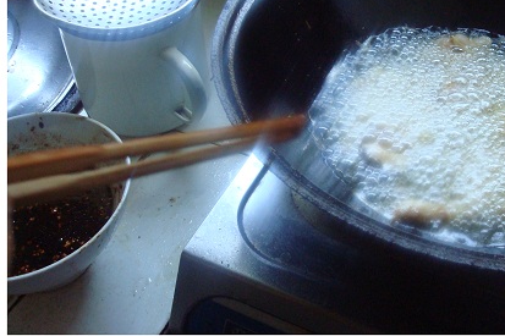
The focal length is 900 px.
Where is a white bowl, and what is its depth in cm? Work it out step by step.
Position in the image: (56, 138)
Endpoints: (60, 113), (66, 284)
Size in pixels = √((66 - 60)² + (284 - 113)²) = 171 px
True size ≈ 11.1 cm
Distance = focal length × true size / size in pixels = 900 × 11.1 / 171 = 58.4 cm
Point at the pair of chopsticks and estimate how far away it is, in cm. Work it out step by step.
Position in the image: (86, 159)
Endpoints: (7, 186), (306, 120)
Size in pixels = √((306 - 7)² + (186 - 120)²) = 306 px
True size ≈ 14.8 cm
Distance = focal length × true size / size in pixels = 900 × 14.8 / 306 = 43.5 cm
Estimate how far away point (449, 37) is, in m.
0.683
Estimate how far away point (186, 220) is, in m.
0.615
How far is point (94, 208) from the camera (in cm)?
57.6
